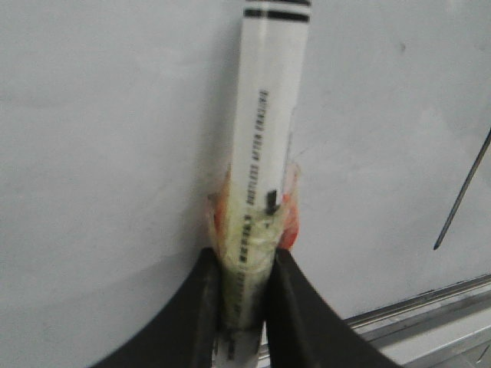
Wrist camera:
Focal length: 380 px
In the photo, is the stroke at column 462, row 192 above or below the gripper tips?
In the photo, the stroke at column 462, row 192 is above the gripper tips.
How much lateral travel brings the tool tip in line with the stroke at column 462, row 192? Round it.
It comes to 0.10 m right.
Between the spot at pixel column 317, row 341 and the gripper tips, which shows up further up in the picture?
The gripper tips are further up in the picture.
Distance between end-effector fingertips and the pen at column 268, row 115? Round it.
Roughly 0.05 m.
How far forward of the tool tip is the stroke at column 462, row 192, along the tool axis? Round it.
About 0.06 m.
